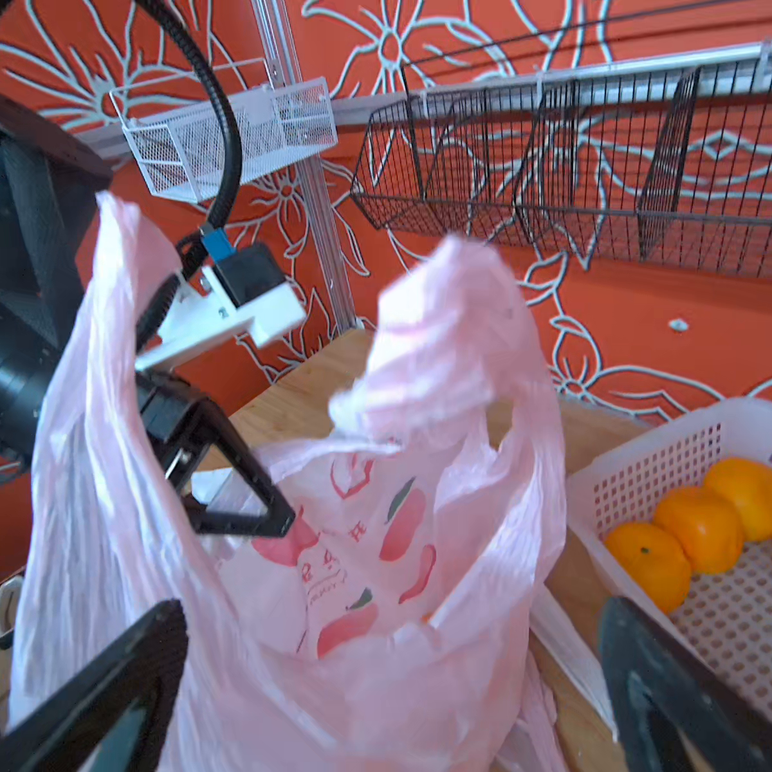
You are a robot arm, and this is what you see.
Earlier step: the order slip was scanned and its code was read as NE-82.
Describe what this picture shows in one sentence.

A robot gripper is beside an open pink plastic bag on a wooden table, with orange fruits in a white basket to the right and wire baskets on a red floral wall behind.

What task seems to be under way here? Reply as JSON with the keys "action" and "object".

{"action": "handling or packing", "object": "plastic shopping bag"}

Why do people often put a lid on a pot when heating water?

A lid keeps the heat in, so the water boils sooner.

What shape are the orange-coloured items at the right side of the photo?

They are round, roughly like balls.

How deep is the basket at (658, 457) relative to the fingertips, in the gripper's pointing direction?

30.2cm

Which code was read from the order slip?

NE-82

